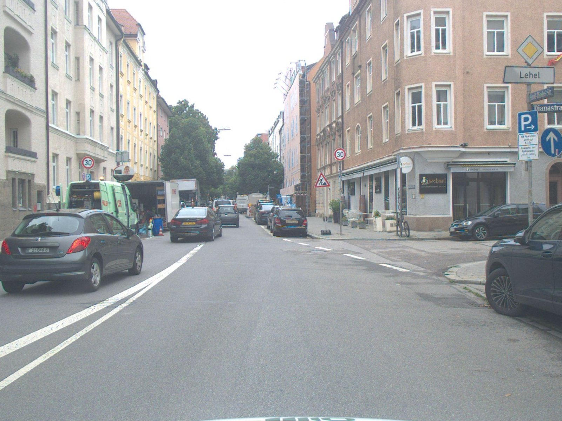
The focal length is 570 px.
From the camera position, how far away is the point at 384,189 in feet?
110

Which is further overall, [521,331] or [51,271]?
[51,271]

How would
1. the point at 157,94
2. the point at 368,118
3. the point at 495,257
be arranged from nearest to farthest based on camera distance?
the point at 495,257, the point at 368,118, the point at 157,94

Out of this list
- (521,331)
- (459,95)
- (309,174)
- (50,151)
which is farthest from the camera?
(309,174)

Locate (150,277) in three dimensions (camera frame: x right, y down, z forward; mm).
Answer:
(-2824, 1394, 12322)

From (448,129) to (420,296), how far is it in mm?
18655

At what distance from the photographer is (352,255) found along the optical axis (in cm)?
1754

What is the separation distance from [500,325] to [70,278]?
6.90 meters

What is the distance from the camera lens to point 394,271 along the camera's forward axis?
544 inches

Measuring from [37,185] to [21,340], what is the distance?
26.2 m

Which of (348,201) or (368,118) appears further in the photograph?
(348,201)

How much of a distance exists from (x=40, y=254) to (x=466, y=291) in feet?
25.3

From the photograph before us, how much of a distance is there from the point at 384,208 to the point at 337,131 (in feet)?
50.9

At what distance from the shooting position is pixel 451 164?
90.0 feet

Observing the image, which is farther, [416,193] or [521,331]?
[416,193]

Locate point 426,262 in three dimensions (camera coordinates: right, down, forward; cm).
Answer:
(395, 134, 1544)

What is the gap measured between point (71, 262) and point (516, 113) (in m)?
24.2

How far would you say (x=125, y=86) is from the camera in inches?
2176

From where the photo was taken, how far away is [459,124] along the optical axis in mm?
27282

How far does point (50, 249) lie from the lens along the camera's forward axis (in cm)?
985

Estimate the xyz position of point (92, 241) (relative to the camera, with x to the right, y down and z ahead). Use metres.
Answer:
(-3.34, 0.53, 10.08)

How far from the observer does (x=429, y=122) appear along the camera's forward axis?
27100 mm

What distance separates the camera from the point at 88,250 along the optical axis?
9997 millimetres
